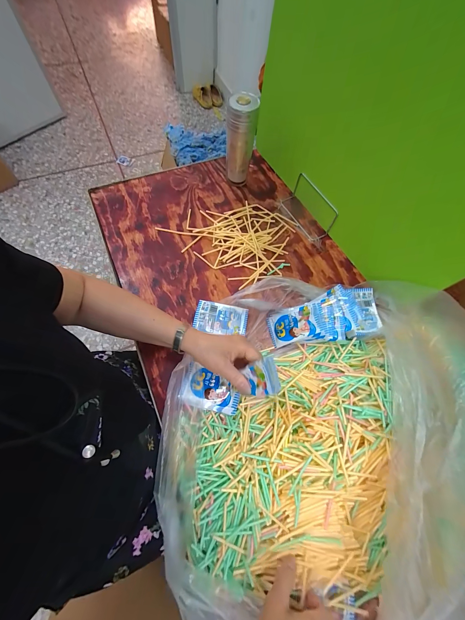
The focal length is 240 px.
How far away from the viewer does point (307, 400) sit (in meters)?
0.407

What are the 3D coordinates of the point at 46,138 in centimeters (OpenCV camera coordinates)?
(-128.0, -118.0, 166.4)

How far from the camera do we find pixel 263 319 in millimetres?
515

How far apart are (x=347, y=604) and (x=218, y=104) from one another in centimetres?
246.4

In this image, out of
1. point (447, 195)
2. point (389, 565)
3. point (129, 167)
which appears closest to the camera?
point (389, 565)

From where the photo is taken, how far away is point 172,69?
205.3 cm

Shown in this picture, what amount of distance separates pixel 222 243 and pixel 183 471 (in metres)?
0.460

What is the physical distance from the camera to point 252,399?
42.7 cm

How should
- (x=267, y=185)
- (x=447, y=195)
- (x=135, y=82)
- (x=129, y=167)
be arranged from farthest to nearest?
(x=135, y=82), (x=129, y=167), (x=267, y=185), (x=447, y=195)

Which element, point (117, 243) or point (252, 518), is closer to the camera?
point (252, 518)

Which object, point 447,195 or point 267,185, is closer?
point 447,195

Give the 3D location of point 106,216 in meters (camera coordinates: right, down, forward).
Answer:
(-0.317, -0.235, 0.607)

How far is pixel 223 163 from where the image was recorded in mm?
702

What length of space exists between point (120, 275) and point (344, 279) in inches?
20.50

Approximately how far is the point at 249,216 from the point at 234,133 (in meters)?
0.179

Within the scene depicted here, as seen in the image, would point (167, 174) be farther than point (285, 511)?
Yes

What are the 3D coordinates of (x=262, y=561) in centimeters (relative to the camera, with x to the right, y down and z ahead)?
(4.1, 34.9, 33.7)

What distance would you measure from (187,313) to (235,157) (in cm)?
41.0

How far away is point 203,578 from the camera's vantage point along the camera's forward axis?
0.330m

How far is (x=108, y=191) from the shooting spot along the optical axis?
25.31 inches

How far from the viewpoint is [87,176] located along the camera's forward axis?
5.019 feet

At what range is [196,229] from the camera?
1.948ft

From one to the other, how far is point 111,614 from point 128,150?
2.065 m
